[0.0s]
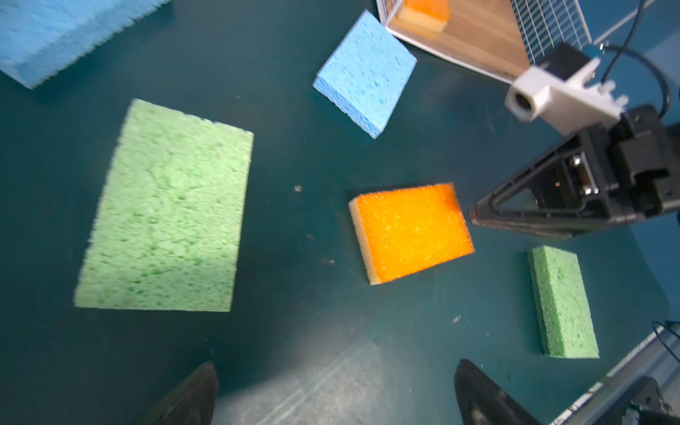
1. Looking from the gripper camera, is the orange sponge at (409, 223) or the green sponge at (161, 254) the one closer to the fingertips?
green sponge
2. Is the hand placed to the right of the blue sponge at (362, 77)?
No.
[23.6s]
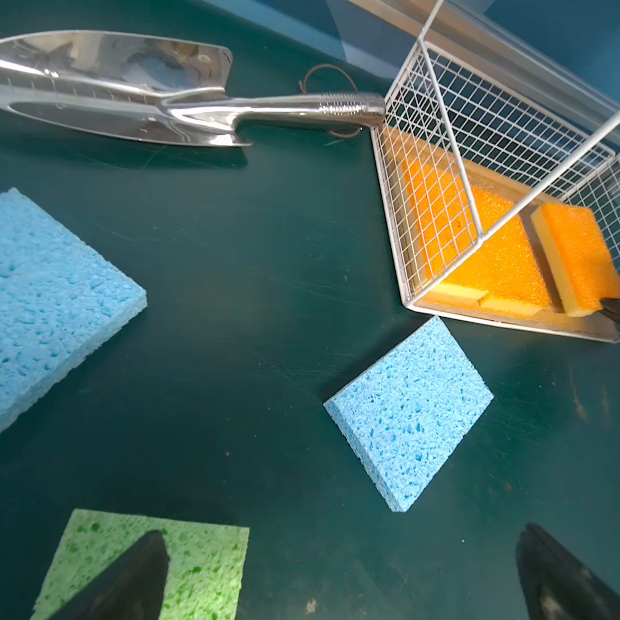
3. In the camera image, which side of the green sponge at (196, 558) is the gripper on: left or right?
right
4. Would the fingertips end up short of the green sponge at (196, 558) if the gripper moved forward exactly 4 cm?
No.
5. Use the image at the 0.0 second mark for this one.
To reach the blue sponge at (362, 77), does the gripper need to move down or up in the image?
up
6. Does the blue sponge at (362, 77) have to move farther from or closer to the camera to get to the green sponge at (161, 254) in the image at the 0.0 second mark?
closer
